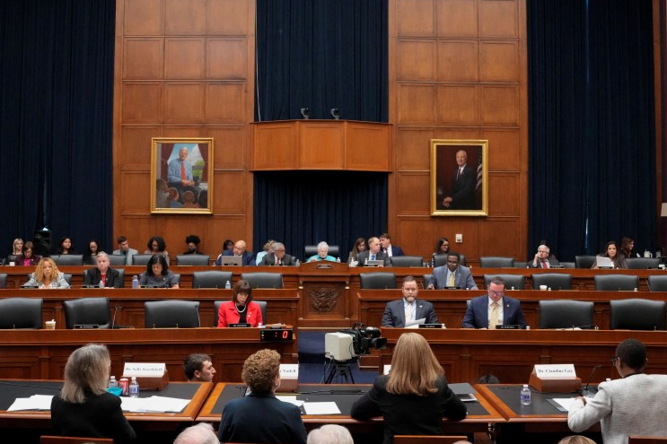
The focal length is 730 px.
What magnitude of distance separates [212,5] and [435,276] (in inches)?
300

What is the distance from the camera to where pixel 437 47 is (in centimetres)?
1407

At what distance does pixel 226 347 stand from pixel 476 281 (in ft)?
16.7

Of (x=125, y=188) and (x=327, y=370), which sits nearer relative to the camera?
(x=327, y=370)

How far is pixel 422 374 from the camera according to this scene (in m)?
3.80

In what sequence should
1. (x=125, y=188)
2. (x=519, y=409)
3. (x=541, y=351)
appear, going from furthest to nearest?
(x=125, y=188)
(x=541, y=351)
(x=519, y=409)

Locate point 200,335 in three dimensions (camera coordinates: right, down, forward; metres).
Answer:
(-1.12, 0.96, 6.13)

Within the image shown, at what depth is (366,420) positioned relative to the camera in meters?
3.96

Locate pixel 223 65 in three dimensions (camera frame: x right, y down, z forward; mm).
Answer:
(-2075, -2954, 13891)

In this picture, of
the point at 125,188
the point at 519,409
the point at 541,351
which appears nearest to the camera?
the point at 519,409

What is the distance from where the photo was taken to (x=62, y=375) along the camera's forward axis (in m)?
5.85

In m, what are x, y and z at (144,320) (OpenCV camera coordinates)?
(-1.96, 1.02, 7.49)

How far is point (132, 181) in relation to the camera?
13.8 metres

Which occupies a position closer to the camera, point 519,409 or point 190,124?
point 519,409

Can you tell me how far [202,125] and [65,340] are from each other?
8457 mm

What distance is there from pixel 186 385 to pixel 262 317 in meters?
2.13

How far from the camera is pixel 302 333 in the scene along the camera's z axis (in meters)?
10.4

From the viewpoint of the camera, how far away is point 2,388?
15.2 feet

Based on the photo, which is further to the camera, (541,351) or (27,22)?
(27,22)

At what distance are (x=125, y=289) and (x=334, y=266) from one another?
3.53 meters

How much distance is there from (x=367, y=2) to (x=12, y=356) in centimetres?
1035

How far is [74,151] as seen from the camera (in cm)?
1394

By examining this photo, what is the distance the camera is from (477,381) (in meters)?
6.15
